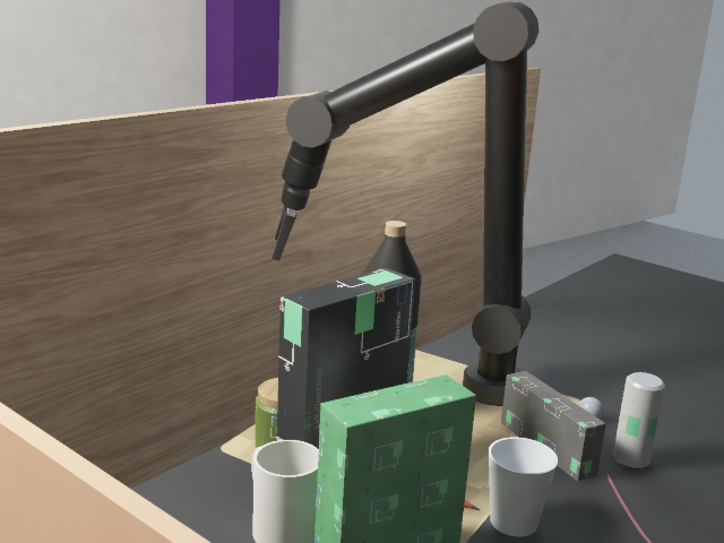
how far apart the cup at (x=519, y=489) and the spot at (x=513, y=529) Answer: 66 mm
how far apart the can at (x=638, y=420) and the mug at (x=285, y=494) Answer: 532 mm
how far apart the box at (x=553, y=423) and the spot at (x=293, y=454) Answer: 399 mm
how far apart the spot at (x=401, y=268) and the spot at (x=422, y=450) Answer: 361 mm
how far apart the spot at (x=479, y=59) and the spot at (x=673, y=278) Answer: 1015 mm
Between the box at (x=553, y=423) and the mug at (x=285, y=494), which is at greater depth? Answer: the box
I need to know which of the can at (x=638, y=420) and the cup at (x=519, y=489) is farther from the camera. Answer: the can
